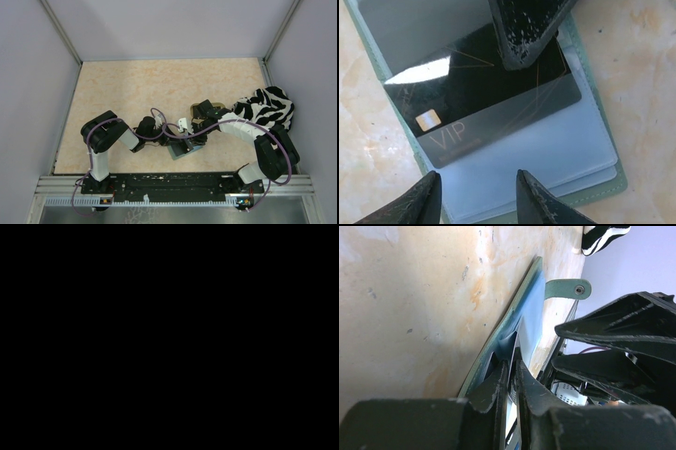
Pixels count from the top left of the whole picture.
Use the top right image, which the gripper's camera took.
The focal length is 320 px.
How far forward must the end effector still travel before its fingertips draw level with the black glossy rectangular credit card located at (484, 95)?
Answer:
Approx. 39 mm
